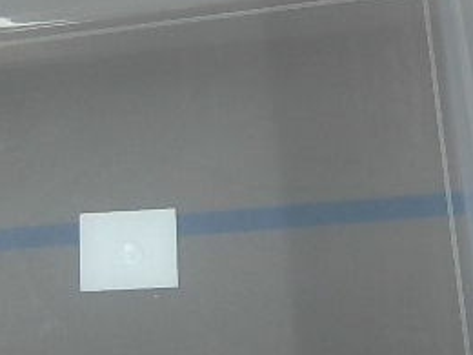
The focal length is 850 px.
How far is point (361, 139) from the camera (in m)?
0.38
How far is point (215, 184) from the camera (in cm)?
38.2
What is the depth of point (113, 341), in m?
0.38
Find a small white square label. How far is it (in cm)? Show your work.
Location: (130, 250)
Edge pixels: (79, 252), (177, 248)
Span in the image = sqrt((177 - 79)^2 + (252 - 248)^2) = 98 px
Real span: about 4.6 cm
Distance = focal length * real span / span in the image = 850 * 4.6 / 98 = 39.9 cm
